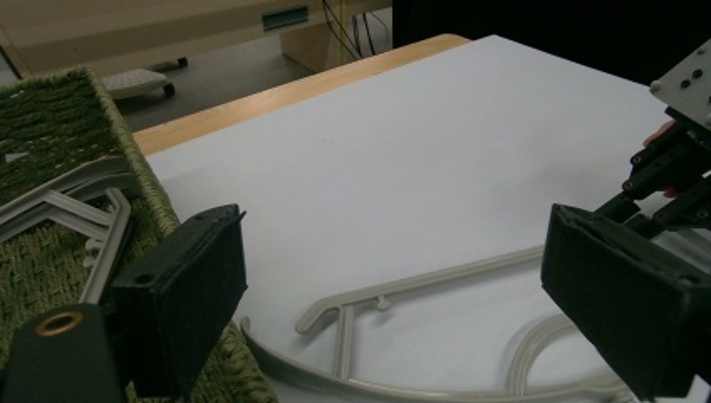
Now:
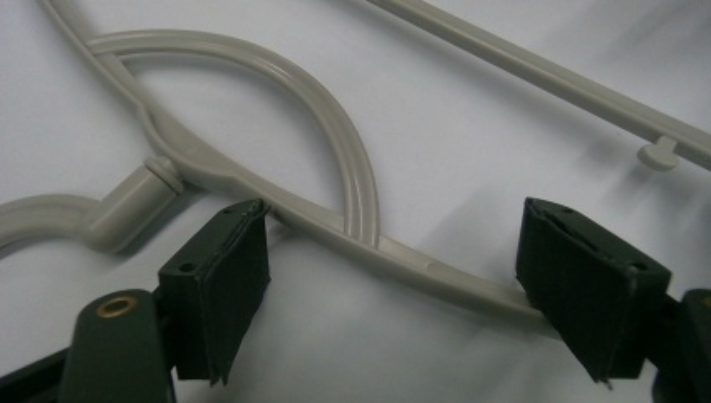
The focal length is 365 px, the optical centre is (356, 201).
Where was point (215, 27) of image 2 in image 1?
[435, 214]
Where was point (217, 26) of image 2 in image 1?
[435, 214]
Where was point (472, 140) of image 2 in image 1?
hidden
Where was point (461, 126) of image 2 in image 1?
hidden
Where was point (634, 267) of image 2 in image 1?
on the gripper
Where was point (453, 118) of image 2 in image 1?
hidden
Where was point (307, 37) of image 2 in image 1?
[476, 218]
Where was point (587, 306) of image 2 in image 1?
on the gripper
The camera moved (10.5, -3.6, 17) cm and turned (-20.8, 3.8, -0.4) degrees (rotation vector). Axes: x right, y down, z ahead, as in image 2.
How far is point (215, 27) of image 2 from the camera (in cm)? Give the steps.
Same point in image 1: (435, 214)
Lens distortion: small
Without the rotation = (435, 214) rotated by (20.8, -3.8, 0.4) degrees = (414, 78)
Shift in x = 414 - 215 = 199 px
Pixels from centre = 414 - 356 = 58 px
Depth = (focal length * move right - pixels from centre * move ahead) / shift = (365 * 10.5 - 58 * 17) / 199 = (3832.5 - 986) / 199 = 2846.5 / 199 = 14.3 cm
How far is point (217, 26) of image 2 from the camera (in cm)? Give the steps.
Same point in image 1: (435, 214)
Lens distortion: small
Without the rotation = (435, 214) rotated by (20.8, -3.8, 0.4) degrees = (414, 78)
Shift in x = 414 - 217 = 197 px
Pixels from centre = 414 - 356 = 58 px
Depth = (focal length * move right - pixels from centre * move ahead) / shift = (365 * 10.5 - 58 * 17) / 197 = (3832.5 - 986) / 197 = 2846.5 / 197 = 14.4 cm
